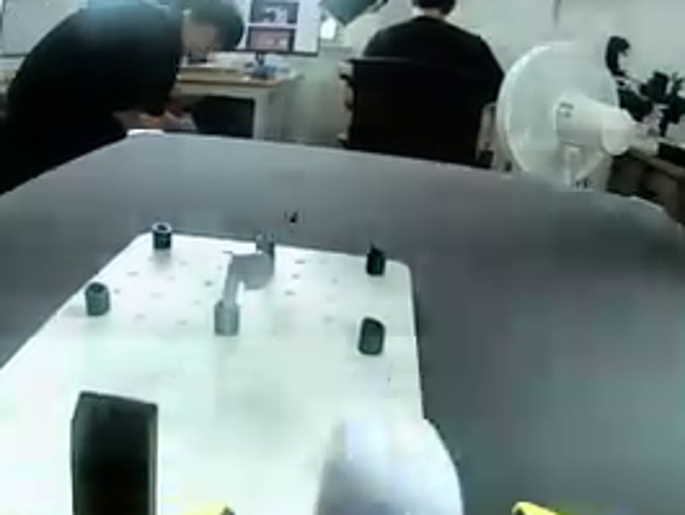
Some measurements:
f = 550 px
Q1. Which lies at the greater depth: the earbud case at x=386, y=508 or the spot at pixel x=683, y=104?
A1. the spot at pixel x=683, y=104

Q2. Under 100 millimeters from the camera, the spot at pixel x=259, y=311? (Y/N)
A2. N

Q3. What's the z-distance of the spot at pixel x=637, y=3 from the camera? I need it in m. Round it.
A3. around 2.39 meters

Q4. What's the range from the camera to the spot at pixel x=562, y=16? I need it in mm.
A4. around 2501 millimeters

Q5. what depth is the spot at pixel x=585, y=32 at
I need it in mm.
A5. around 2505 millimeters

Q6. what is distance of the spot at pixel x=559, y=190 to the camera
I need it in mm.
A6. around 617 millimeters

